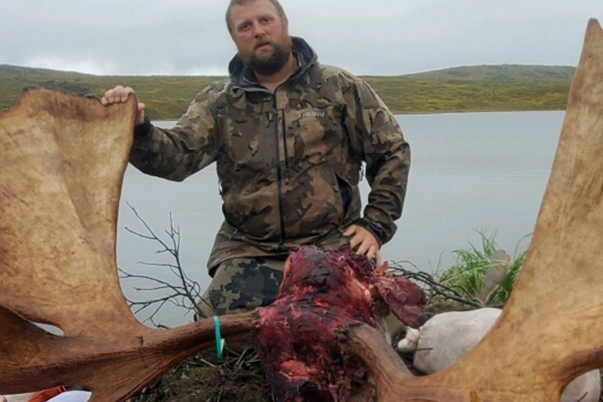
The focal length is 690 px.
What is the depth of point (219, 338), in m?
2.137
